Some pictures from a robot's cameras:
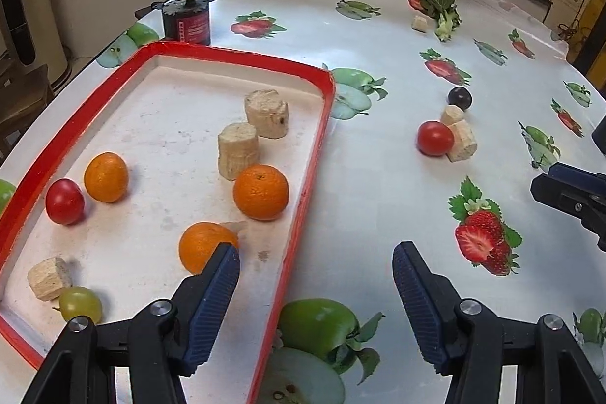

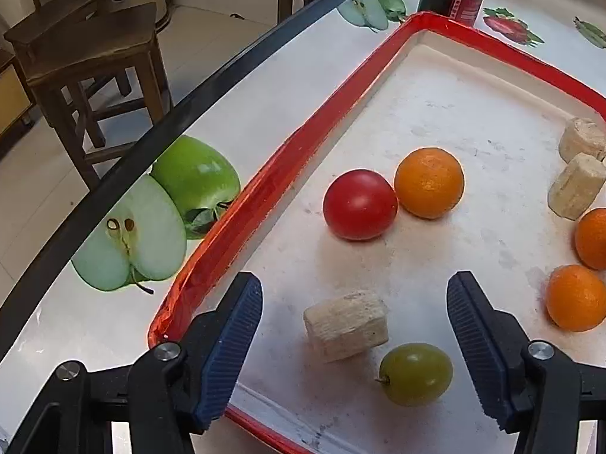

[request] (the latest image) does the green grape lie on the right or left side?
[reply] Right
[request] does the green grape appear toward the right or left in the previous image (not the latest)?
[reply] Left
